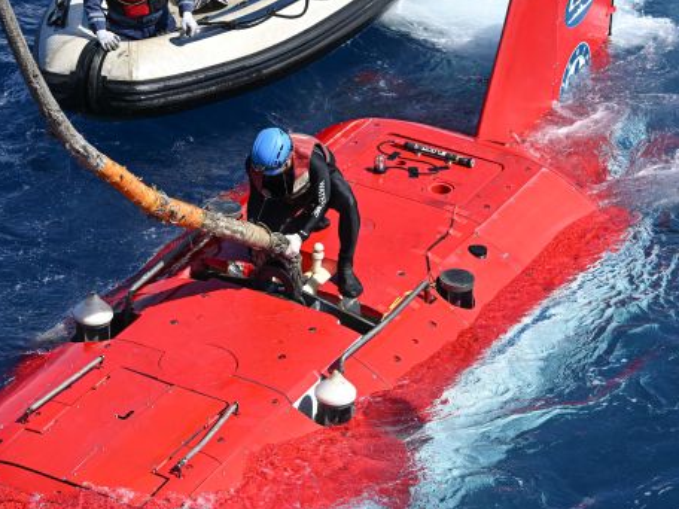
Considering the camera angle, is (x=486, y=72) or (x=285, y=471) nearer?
(x=285, y=471)

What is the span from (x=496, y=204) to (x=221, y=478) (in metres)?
3.21

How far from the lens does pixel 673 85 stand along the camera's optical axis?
12.9 meters

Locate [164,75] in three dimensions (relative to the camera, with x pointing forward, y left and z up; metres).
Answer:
(12.42, 1.54, 1.58)

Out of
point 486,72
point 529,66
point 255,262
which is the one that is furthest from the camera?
point 486,72

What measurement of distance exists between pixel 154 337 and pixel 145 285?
2.68 feet

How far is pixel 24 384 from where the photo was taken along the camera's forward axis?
8.77 meters

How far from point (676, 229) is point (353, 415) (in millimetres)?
3584

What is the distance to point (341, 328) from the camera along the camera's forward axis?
29.3 feet

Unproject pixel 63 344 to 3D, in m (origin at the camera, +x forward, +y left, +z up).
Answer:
(9.49, 1.87, -0.61)

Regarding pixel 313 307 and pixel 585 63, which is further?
pixel 585 63

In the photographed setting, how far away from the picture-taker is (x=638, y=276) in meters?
10.4

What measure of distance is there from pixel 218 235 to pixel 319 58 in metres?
5.38

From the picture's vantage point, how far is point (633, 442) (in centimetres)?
913

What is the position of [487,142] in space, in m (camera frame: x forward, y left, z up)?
(10.70, -1.09, 0.83)

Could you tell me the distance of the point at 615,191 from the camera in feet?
36.5

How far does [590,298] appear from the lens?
10003mm

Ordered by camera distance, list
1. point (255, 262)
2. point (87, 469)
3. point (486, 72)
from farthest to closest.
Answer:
point (486, 72) → point (255, 262) → point (87, 469)

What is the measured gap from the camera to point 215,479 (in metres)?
7.81

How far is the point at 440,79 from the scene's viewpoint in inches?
536

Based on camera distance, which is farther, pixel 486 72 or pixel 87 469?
pixel 486 72

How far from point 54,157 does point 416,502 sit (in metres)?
5.55

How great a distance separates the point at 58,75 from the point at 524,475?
5.88 metres
